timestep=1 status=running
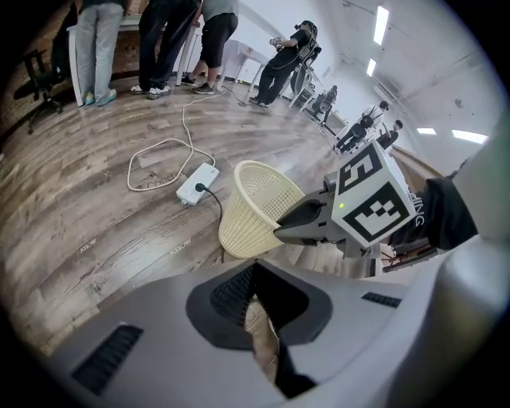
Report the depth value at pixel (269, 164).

Along the camera's viewing axis, pixel (269, 164) is 0.840 m out.

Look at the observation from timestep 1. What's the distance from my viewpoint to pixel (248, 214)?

From where the picture was taken, pixel (248, 214) is about 0.230 m away.

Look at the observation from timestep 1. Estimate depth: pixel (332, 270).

From the lens, pixel (332, 270) is about 0.609 m away.

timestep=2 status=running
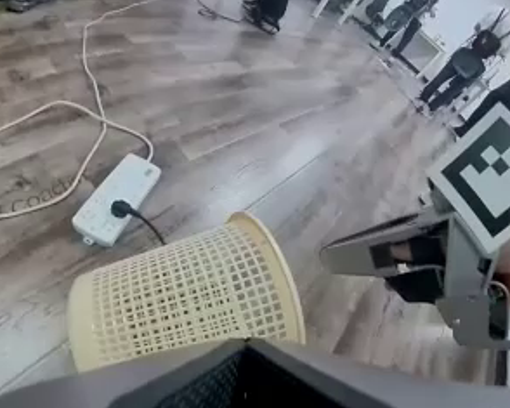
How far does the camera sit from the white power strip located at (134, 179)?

The camera sees the white power strip located at (134, 179) at a depth of 0.537 m.

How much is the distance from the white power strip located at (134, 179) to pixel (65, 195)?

In the real scene, the white power strip located at (134, 179) and pixel (65, 195) are separated by 0.152 m, point to point.

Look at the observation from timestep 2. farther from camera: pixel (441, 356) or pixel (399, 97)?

Between pixel (399, 97) and pixel (441, 356), the one that lies farther from the camera is pixel (399, 97).

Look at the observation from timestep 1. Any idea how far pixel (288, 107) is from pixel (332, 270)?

Taking depth into account, pixel (288, 107) and pixel (332, 270) are 3.663 m apart.

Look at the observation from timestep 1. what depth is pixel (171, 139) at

The range from the camera to pixel (171, 139) is 0.564 m.

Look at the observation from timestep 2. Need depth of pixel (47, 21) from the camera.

The photo places pixel (47, 21) at a depth of 0.727 m.

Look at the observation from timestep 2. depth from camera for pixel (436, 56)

The range from the camera to pixel (436, 56) is 4.152 m.

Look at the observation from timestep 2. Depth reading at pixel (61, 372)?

The photo places pixel (61, 372) at a depth of 0.313 m.

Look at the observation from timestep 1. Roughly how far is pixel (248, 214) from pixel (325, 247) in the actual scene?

As the crow flies, pixel (248, 214) to pixel (325, 247) is 0.703 m.

